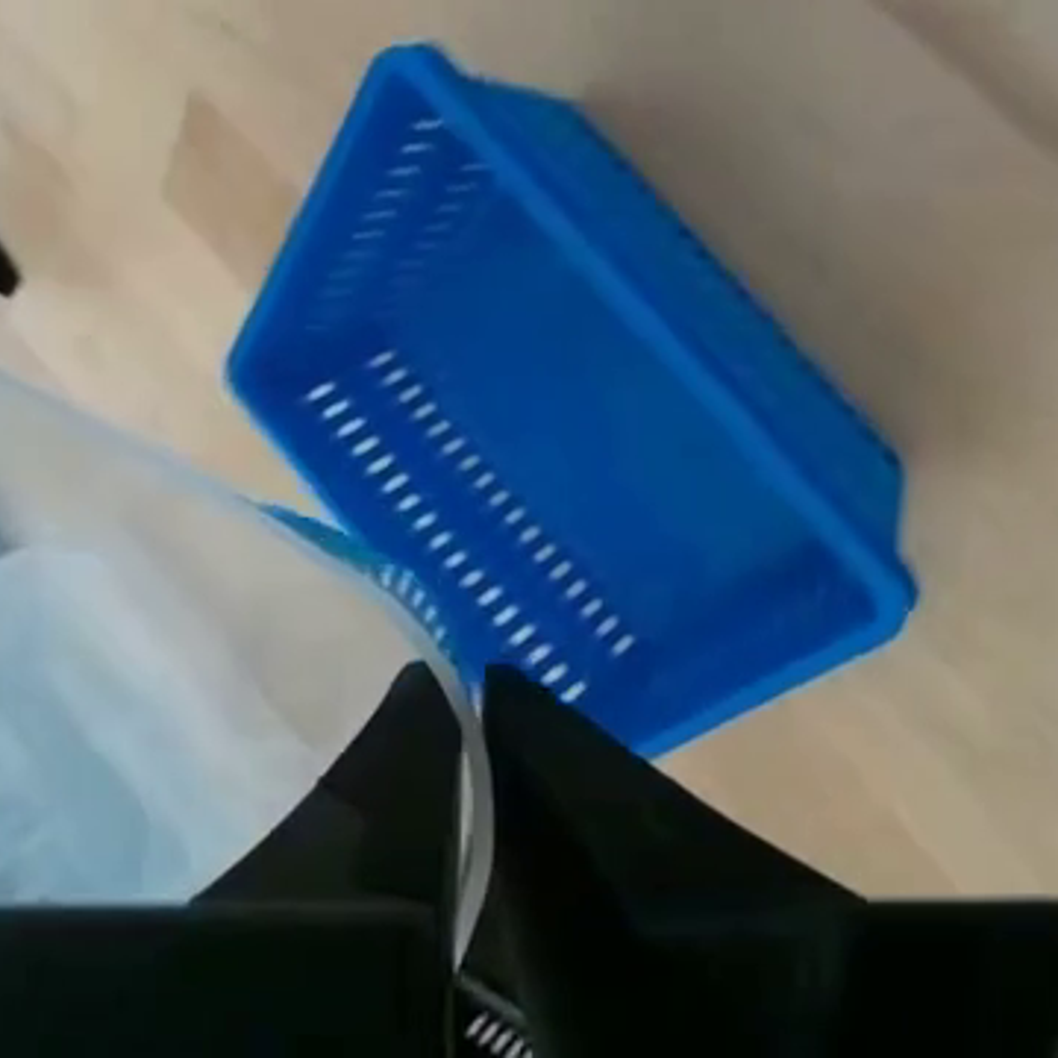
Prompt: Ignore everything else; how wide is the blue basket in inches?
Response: 5.8 inches

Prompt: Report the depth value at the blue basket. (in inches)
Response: 11.0 inches

